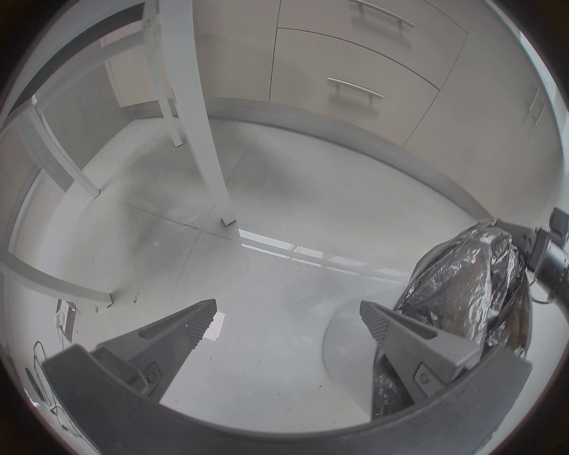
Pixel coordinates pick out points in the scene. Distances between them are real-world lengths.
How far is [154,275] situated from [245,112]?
1.946ft

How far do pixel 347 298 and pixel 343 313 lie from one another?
0.099 feet

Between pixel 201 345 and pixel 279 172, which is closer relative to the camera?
pixel 201 345

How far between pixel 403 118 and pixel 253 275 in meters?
0.576

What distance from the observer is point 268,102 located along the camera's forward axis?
0.437 meters

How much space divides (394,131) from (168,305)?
720 millimetres

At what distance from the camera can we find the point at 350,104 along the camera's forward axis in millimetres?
342

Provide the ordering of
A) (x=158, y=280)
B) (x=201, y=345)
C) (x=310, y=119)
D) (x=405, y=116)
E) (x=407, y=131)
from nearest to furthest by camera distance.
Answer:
(x=201, y=345) < (x=158, y=280) < (x=405, y=116) < (x=407, y=131) < (x=310, y=119)

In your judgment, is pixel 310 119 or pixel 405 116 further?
pixel 310 119

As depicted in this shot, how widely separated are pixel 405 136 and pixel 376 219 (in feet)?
0.981

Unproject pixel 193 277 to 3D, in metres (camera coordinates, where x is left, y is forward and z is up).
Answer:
(0.169, 0.254, -0.093)

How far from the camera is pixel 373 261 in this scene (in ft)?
1.044

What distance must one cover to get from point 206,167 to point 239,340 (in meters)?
0.272

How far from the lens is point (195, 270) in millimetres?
262

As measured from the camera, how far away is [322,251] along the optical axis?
0.314 metres

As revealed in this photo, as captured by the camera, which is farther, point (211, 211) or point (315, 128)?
point (315, 128)

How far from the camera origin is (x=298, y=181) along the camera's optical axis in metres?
0.396

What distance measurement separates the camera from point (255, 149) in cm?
43.9

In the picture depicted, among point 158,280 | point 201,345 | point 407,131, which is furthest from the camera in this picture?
point 407,131

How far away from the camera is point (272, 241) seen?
12.20 inches

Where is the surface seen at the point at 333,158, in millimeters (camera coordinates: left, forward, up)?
(-164, 469, 229)

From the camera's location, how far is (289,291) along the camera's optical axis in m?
0.269

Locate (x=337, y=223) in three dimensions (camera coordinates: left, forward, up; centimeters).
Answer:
(-12.6, 35.2, 1.1)
